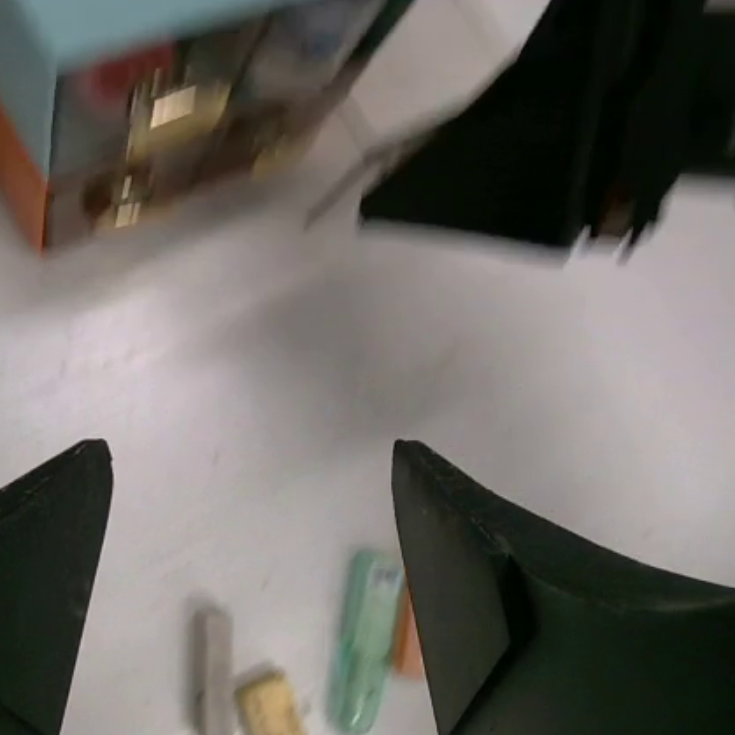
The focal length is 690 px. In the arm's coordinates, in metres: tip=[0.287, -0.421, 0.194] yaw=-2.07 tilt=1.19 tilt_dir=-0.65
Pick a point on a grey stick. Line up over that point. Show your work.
Grey stick: pixel (211, 667)
Where the gripper would land: (127, 516)
Gap right in the image ≈ 0.039 m
Gap up in the image ≈ -0.065 m
Image right, in the arm's axes = (cos(yaw), sin(yaw)) = (cos(-2.07), sin(-2.07)) = (-0.479, -0.878)
Image up, in the arm's axes = (-sin(yaw), cos(yaw)) = (0.878, -0.479)
Move = gap right · image right + gap up · image up = 0.039 · (-0.479, -0.878) + (-0.065) · (0.878, -0.479) = (-0.076, -0.003) m
Target = tip + move = (0.287, -0.421) + (-0.076, -0.003) = (0.211, -0.424) m
Length of the move = √((-0.076)² + (-0.003)²) = 0.076 m
Lined up before the move (within 0.02 m)? 0.076 ≥ 0.02, so no
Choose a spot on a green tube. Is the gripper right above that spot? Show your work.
Green tube: pixel (363, 644)
Where the gripper would land: (127, 516)
Gap right in the image ≈ 0.111 m
Gap up in the image ≈ -0.058 m
Image right, in the arm's axes = (cos(yaw), sin(yaw)) = (cos(-2.07), sin(-2.07)) = (-0.479, -0.878)
Image up, in the arm's axes = (-sin(yaw), cos(yaw)) = (0.878, -0.479)
Move = gap right · image right + gap up · image up = 0.111 · (-0.479, -0.878) + (-0.058) · (0.878, -0.479) = (-0.104, -0.070) m
Target = tip + move = (0.287, -0.421) + (-0.104, -0.070) = (0.183, -0.491) m
Length of the move = √((-0.104)² + (-0.070)²) = 0.125 m
Lined up (within 0.02 m)? 0.125 ≥ 0.02, so no
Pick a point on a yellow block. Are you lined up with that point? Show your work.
Yellow block: pixel (271, 714)
Where the gripper would land: (127, 516)
Gap right in the image ≈ 0.065 m
Gap up in the image ≈ -0.085 m
Image right, in the arm's axes = (cos(yaw), sin(yaw)) = (cos(-2.07), sin(-2.07)) = (-0.479, -0.878)
Image up, in the arm's axes = (-sin(yaw), cos(yaw)) = (0.878, -0.479)
Move = gap right · image right + gap up · image up = 0.065 · (-0.479, -0.878) + (-0.085) · (0.878, -0.479) = (-0.106, -0.016) m
Target = tip + move = (0.287, -0.421) + (-0.106, -0.016) = (0.181, -0.437) m
Length of the move = √((-0.106)² + (-0.016)²) = 0.107 m
Lined up (within 0.02 m)? 0.107 ≥ 0.02, so no
